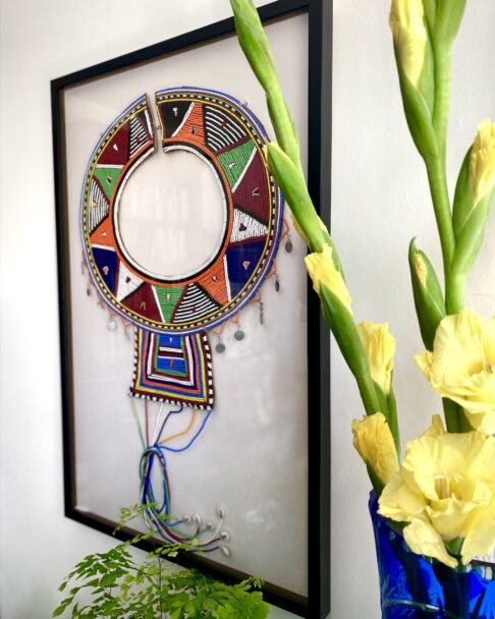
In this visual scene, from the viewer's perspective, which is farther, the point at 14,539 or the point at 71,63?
the point at 14,539

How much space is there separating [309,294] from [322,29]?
1.02ft

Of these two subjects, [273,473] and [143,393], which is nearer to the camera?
[273,473]

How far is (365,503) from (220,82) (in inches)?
23.3

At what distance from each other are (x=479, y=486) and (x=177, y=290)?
509 mm

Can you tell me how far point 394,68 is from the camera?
54 centimetres

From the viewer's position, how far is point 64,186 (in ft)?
2.75

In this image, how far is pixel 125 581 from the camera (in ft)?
1.95

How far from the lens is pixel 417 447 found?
29 centimetres

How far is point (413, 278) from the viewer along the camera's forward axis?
352mm

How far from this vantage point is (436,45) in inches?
12.8

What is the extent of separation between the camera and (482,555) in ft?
0.93

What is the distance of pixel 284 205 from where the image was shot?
598 mm

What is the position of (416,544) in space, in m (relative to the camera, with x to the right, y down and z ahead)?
(0.10, 0.14, 0.28)

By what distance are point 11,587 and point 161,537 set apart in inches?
20.7

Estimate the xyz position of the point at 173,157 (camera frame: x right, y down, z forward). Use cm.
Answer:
(-11, -23, 70)

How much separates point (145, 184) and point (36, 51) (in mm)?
407

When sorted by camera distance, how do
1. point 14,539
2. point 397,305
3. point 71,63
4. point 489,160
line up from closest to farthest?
point 489,160 < point 397,305 < point 71,63 < point 14,539

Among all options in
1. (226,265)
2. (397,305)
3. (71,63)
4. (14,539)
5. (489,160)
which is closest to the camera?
(489,160)

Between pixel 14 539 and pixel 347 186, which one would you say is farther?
pixel 14 539

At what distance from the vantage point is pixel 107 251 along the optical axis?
79cm

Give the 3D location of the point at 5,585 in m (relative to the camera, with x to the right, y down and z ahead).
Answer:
(-0.54, 0.61, 1.04)

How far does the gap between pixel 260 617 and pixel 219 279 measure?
0.41 m
